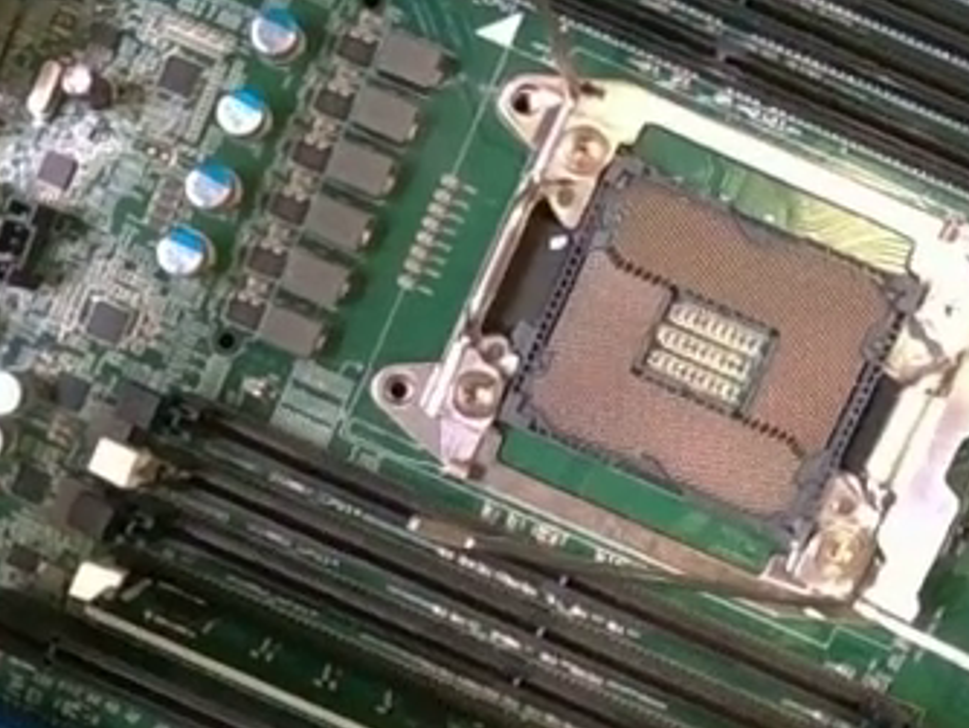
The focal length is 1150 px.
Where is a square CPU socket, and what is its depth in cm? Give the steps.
Location: (706, 343)
Edge pixels: (558, 286), (860, 414)
Apparent size = √((860 - 558)² + (414 - 286)²) = 328 px
Real size ≈ 5.8 cm
Distance = focal length · real size / apparent size = 1150 · 5.8 / 328 = 20.3 cm
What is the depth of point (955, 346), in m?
0.197
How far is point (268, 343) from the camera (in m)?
0.209
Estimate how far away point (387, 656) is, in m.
0.209
